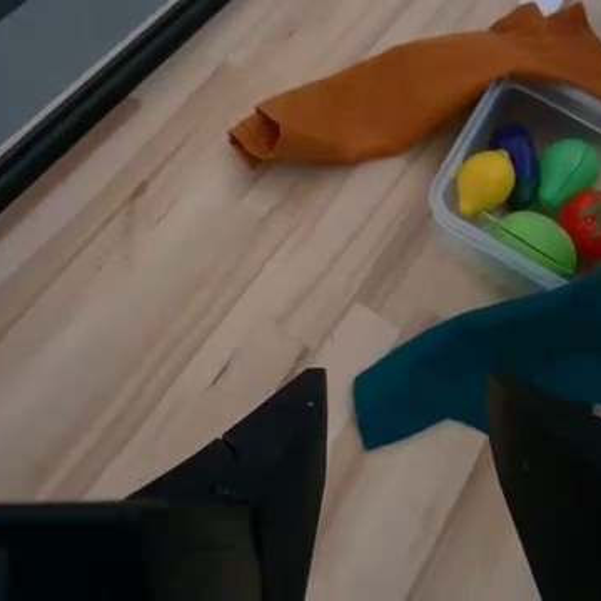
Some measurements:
If only the right half of the picture were blacked out, would the lemon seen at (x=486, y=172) be mostly blacked out too?
Yes.
From the camera's view, is the claim 'the lemon is not right of the red tomato seen at (x=595, y=219)' mistaken?
No.
